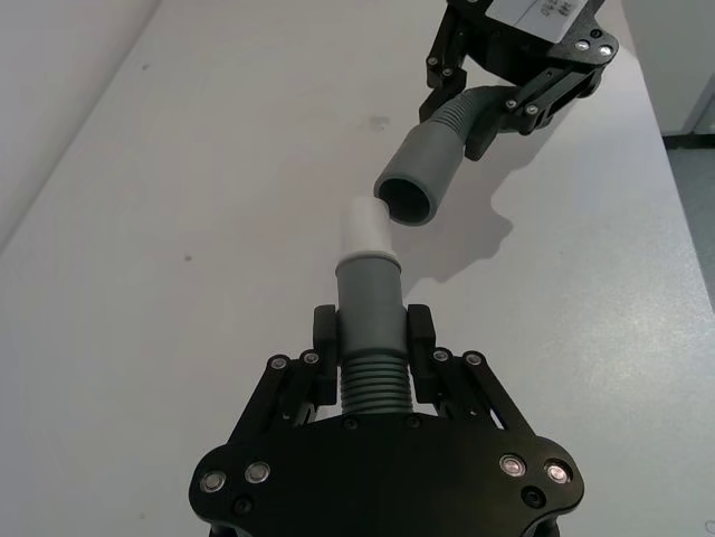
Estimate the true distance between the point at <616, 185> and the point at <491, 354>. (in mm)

Looks like 183 millimeters.

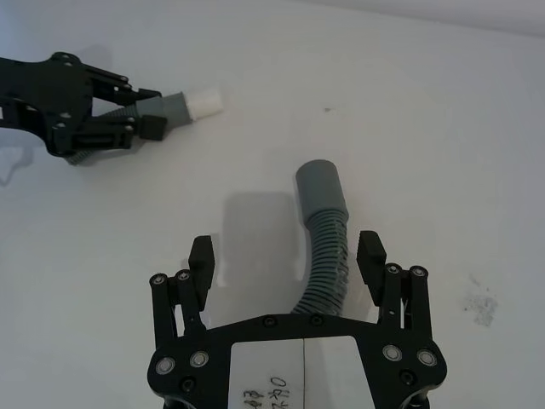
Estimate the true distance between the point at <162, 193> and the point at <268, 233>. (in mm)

Looks like 83 millimeters.

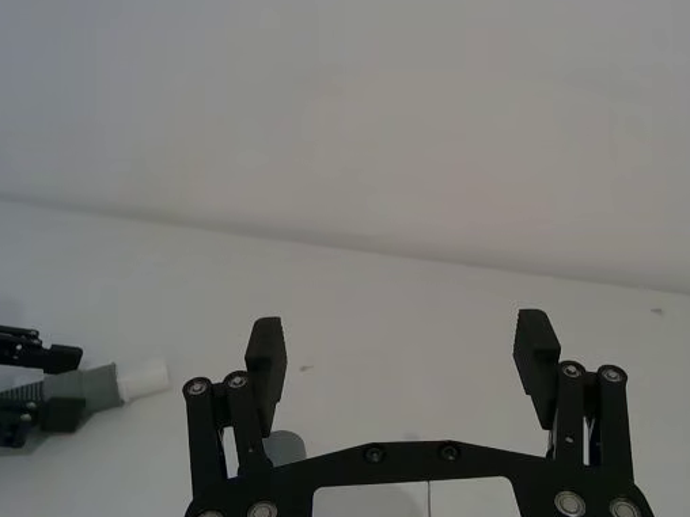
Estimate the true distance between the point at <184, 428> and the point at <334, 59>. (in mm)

Looks like 295 millimeters.

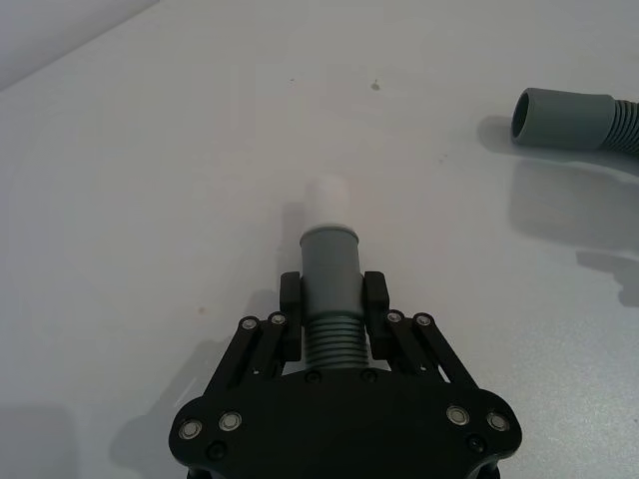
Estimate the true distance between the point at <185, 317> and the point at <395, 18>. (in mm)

Looks like 257 millimeters.

